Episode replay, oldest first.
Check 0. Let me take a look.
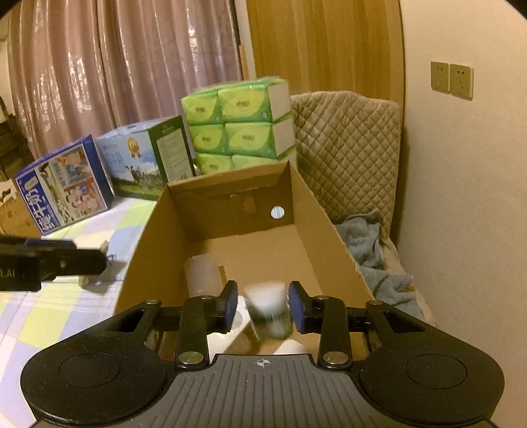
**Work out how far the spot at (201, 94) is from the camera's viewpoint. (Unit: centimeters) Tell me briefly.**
Approximately 51.5 cm.

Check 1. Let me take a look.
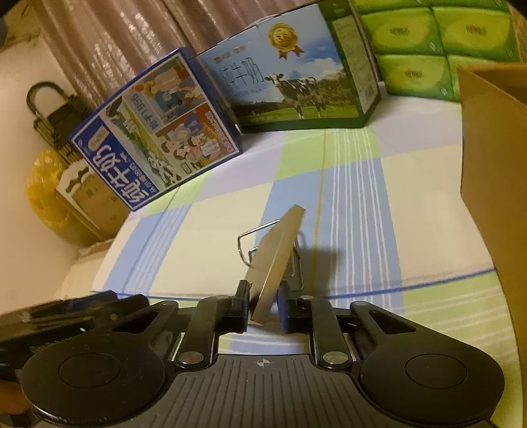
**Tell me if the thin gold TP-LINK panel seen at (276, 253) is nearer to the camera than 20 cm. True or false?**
true

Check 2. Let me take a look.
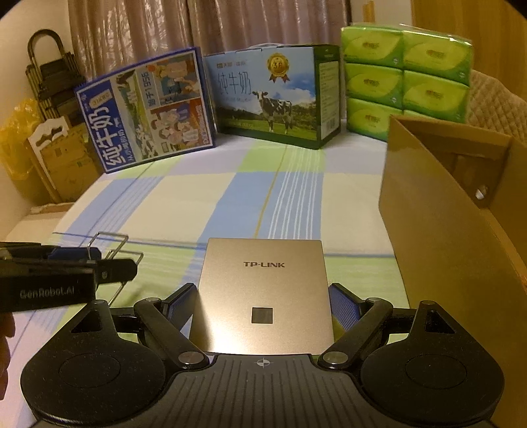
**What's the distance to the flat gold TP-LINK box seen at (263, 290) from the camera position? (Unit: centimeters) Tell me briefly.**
Approximately 13.8 cm.

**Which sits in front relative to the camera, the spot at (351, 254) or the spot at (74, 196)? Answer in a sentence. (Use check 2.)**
I'd say the spot at (351, 254).

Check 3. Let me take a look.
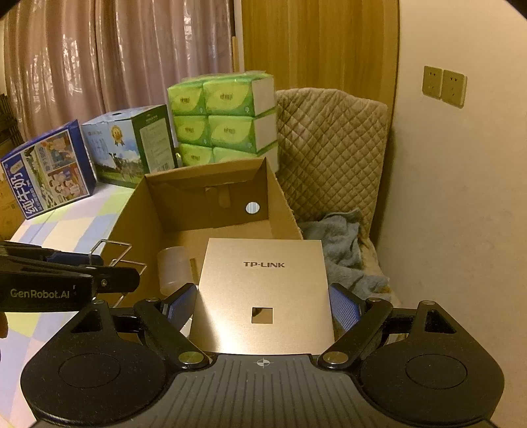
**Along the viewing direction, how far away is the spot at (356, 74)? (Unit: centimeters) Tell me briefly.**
About 60.8 cm from the camera.

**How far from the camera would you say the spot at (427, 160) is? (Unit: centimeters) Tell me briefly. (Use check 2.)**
Maybe 14.8 cm.

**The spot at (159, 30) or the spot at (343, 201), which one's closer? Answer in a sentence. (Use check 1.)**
Pretty sure it's the spot at (343, 201).

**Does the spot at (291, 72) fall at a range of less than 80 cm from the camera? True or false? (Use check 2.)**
true

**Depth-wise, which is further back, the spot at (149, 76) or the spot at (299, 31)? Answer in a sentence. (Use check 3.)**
That's the spot at (149, 76).

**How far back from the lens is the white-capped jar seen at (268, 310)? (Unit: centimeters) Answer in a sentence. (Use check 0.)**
I'd estimate 12.8 cm.

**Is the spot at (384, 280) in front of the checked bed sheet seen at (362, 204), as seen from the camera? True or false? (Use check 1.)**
true

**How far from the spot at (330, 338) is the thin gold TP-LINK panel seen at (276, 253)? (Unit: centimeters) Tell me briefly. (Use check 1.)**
Around 7.2 cm.

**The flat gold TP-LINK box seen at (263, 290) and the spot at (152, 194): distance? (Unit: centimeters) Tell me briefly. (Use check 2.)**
Just about 33.2 cm.

